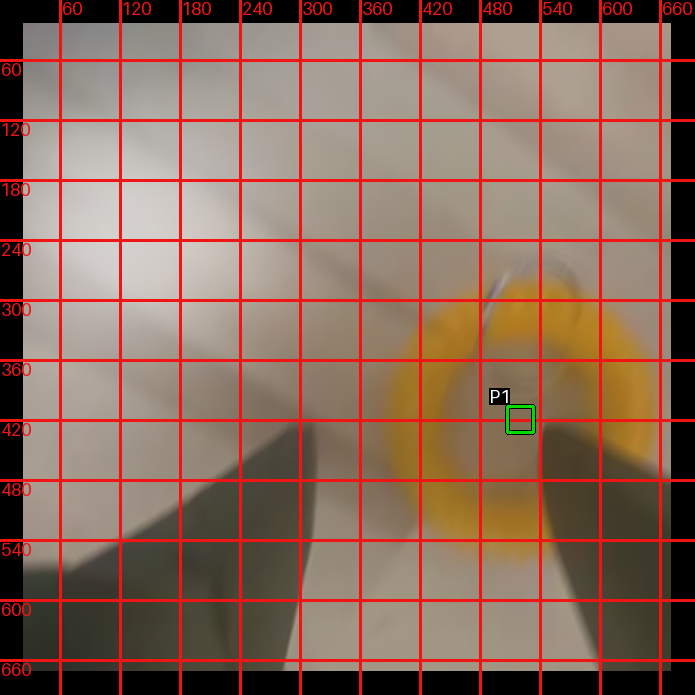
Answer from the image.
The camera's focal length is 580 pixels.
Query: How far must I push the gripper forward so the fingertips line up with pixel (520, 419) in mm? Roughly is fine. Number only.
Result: 10
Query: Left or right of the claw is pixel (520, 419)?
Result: right
